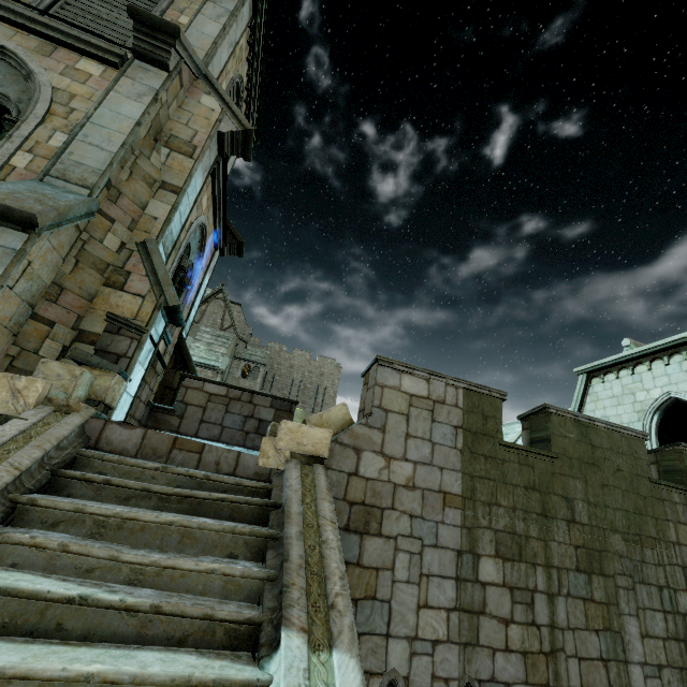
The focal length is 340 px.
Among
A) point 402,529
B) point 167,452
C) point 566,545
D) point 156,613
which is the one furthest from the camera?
point 566,545

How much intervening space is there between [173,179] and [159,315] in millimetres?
2919

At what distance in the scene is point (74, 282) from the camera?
210 inches

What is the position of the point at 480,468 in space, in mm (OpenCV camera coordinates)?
(2053, 1876, 5152)

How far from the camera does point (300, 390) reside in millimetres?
41500

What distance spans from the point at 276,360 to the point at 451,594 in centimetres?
3877

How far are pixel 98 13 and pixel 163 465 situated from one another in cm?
1057

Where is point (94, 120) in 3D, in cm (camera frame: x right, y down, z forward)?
(-432, -387, 596)

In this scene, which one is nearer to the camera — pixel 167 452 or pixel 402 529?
pixel 167 452

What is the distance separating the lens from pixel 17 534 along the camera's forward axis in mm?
2520

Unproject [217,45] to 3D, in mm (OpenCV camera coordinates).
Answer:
(-3176, -7500, 8648)

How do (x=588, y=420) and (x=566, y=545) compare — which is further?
(x=588, y=420)

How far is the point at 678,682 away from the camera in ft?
16.1

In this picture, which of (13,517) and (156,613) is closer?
(156,613)

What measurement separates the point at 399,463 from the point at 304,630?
2661mm

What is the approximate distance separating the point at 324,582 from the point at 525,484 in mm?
3855

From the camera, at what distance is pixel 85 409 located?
156 inches

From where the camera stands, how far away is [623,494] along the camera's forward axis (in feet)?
19.1

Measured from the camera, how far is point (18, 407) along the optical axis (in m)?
3.66

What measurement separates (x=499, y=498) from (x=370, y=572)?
2.22m

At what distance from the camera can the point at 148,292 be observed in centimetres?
591

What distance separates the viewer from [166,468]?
3750 mm

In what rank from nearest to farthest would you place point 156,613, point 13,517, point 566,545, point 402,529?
point 156,613
point 13,517
point 402,529
point 566,545
